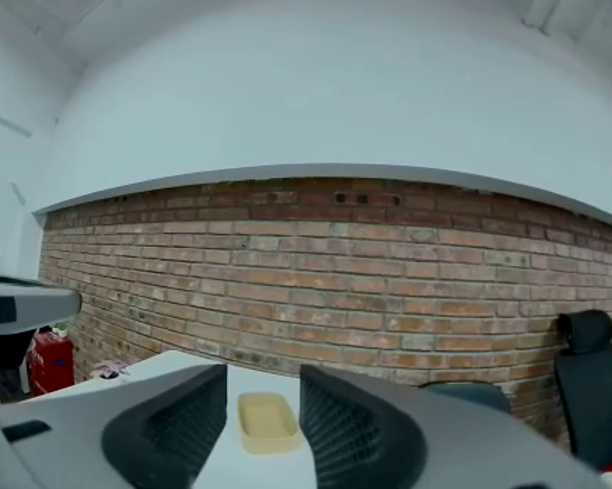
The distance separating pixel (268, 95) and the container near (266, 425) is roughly 98.1 centimeters.
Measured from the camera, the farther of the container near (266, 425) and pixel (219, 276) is pixel (219, 276).
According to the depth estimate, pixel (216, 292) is 70.9 centimeters from the camera.
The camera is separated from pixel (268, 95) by 67.9 centimeters.
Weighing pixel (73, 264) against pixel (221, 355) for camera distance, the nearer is pixel (221, 355).
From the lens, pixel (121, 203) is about 85.0 centimeters away.
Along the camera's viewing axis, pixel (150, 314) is 71.8 centimeters out.
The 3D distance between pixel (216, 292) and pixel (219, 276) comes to 5.9 centimeters.
